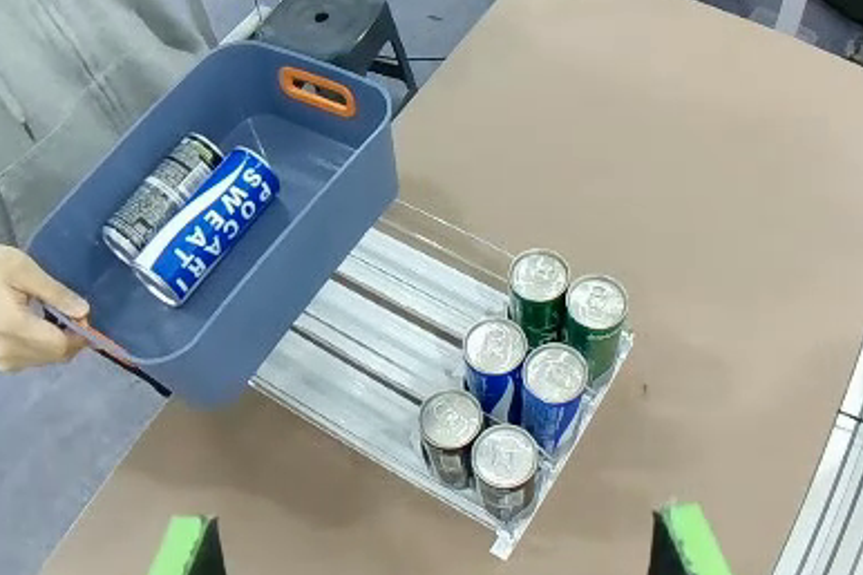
[INFO] longest side of the blue can near (x=195, y=240): 15 cm
[INFO] the green can near (x=598, y=303) grip opening: 5 cm
[INFO] the blue can near (x=195, y=240) depth (from camera): 63 cm
[INFO] true distance the green can near (x=598, y=303) to the blue bin near (x=318, y=121): 30 cm
